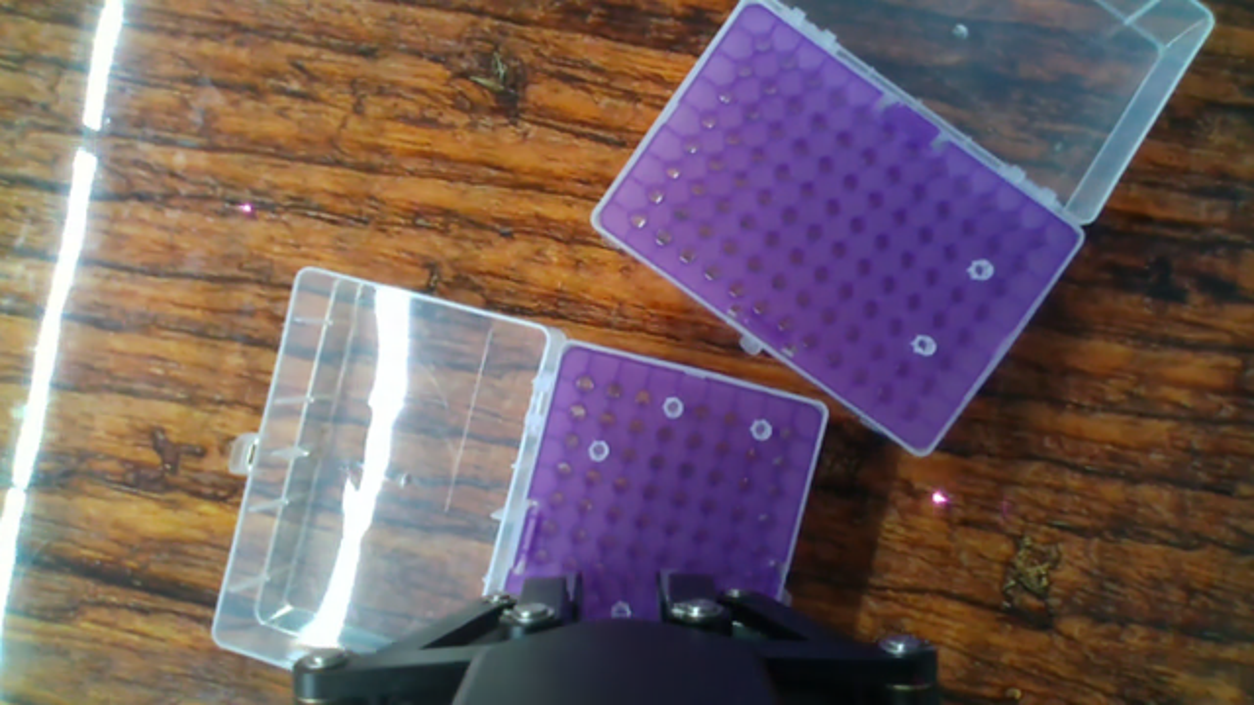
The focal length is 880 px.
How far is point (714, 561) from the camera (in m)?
0.261
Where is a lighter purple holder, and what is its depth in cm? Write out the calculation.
Pixel: (812, 204)
Edges: (671, 104), (1004, 352)
Span in pixels = sqrt((1004 - 671)^2 + (352 - 104)^2) = 415 px
True span: about 12.1 cm
Depth = focal length * true span / span in pixels = 880 * 12.1 / 415 = 25.7 cm
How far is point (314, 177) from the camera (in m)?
0.302
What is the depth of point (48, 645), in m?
0.304
